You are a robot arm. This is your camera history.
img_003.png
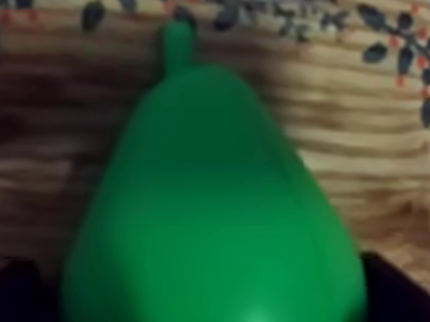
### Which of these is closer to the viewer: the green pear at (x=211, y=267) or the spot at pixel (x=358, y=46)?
the green pear at (x=211, y=267)

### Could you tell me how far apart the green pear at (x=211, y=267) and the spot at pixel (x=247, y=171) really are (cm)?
about 1.9 cm

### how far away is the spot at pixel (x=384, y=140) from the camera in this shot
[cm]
about 16.7 cm

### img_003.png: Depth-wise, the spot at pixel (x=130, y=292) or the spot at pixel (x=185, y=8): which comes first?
the spot at pixel (x=130, y=292)

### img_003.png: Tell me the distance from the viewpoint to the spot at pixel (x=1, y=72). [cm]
about 14.3 cm

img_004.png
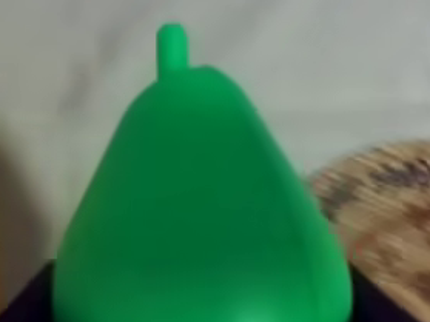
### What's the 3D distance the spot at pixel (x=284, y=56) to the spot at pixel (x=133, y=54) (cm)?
about 10.9 cm

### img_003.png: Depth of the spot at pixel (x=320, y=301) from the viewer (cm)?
about 9.8 cm

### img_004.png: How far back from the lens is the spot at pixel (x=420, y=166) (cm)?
about 42.1 cm

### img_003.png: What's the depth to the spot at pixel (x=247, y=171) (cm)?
about 10.5 cm

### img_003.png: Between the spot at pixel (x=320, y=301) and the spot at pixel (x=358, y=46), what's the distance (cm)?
about 8.8 cm

